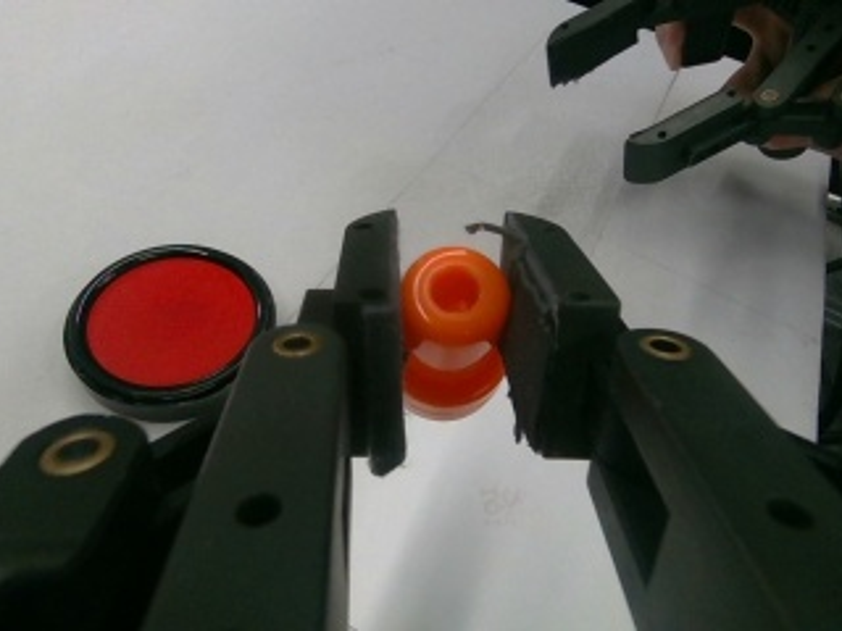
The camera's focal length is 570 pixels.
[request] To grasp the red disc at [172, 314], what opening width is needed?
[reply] 2.2 inches
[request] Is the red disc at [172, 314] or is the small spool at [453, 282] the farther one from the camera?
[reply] The red disc
